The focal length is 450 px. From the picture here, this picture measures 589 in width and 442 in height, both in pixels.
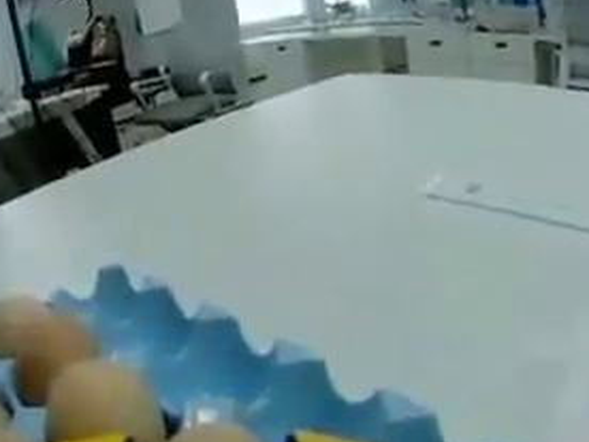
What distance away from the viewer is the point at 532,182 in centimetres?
37.5

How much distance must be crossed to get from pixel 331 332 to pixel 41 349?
14.2 centimetres

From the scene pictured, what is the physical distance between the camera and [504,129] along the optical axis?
0.54 metres

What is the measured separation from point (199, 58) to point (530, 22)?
295.8cm

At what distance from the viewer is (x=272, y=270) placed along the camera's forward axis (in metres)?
0.29

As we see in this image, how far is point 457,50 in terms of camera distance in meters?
2.29

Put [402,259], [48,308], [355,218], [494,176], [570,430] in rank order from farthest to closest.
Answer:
[494,176] → [355,218] → [402,259] → [48,308] → [570,430]

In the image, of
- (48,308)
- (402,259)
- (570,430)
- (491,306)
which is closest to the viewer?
(570,430)

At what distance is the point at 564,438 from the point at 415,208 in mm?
252

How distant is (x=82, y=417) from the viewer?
120 millimetres

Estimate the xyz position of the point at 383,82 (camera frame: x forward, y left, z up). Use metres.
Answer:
(0.927, -0.199, 0.296)

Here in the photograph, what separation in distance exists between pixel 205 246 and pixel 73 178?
1.060 ft

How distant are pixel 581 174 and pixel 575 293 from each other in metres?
0.22

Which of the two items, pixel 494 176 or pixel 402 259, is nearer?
pixel 402 259

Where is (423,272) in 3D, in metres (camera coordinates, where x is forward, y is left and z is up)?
(0.270, -0.081, -0.031)

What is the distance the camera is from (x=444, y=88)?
82.1 cm

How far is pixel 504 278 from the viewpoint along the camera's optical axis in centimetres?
25.2

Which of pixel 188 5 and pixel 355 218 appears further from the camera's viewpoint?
pixel 188 5

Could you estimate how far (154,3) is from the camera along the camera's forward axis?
151.68 inches

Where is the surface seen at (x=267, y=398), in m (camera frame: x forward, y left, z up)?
(0.161, 0.008, -0.067)

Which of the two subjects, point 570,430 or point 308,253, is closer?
point 570,430

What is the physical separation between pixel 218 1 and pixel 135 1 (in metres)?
0.87

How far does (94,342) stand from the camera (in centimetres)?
16.6
